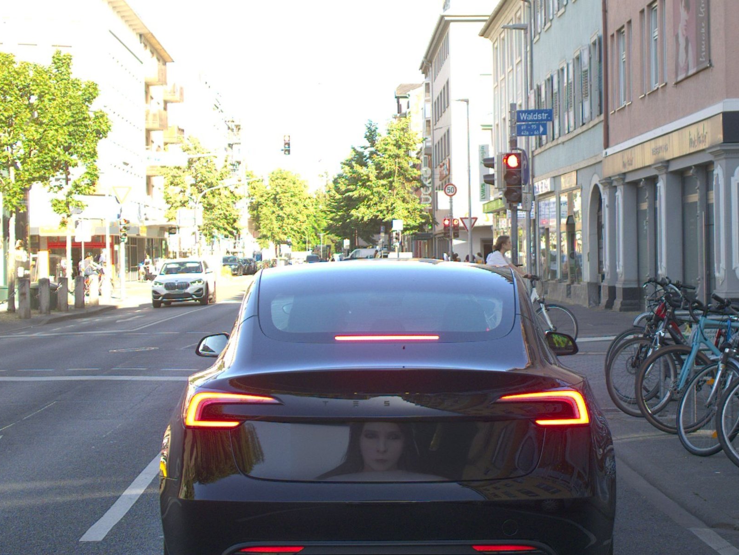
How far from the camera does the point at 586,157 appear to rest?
45850 mm

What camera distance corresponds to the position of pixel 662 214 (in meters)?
35.0

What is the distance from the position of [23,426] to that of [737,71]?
17.1 metres

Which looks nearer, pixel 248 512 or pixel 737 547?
pixel 248 512

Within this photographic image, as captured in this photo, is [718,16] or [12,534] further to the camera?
[718,16]

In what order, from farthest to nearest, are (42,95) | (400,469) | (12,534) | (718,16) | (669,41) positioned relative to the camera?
(42,95) → (669,41) → (718,16) → (12,534) → (400,469)

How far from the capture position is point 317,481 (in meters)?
5.93

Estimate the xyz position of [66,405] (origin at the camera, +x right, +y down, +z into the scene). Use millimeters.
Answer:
(-2999, 1260, 15714)

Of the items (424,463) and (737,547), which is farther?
(737,547)

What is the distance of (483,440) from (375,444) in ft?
1.30

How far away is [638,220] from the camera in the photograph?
37275 mm

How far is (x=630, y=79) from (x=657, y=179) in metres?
4.51

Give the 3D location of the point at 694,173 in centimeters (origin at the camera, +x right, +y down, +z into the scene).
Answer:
(663, -211, 3223)

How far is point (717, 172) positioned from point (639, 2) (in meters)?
8.06

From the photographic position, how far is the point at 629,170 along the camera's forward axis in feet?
125

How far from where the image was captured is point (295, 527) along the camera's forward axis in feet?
19.0

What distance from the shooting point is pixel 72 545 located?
26.9 feet

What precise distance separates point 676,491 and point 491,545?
178 inches

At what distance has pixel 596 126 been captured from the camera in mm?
43576

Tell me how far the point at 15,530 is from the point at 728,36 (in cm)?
2183

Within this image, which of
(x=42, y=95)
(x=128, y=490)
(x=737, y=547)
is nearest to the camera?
(x=737, y=547)

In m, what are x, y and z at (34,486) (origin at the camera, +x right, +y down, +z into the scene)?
(-2.17, 1.34, 10.25)

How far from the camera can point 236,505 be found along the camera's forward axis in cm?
584
